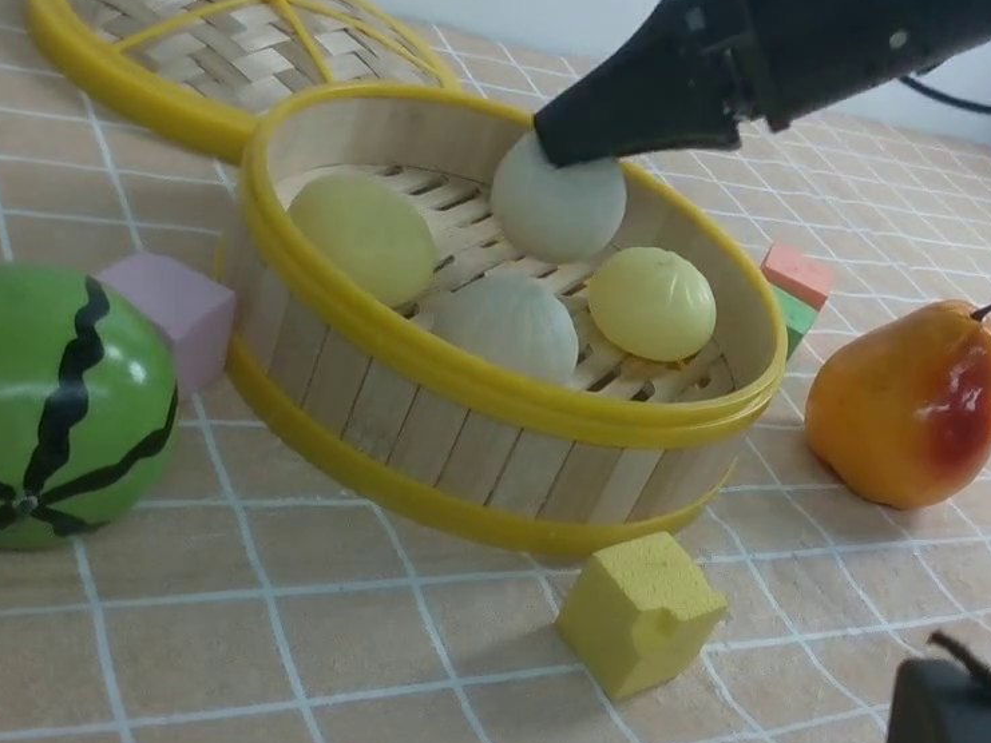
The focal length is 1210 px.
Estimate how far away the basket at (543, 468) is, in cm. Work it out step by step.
Physical size ≈ 19.5 cm
Opposite edges: (239, 205), (738, 448)
Apparent size = √((738 − 239)² + (448 − 205)²) = 555 px
Distance from the camera = focal length × physical size ÷ apparent size = 1210 × 19.5 ÷ 555 = 42.5 cm
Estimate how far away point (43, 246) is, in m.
0.443
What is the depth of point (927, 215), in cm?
90.9
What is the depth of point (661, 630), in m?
0.371
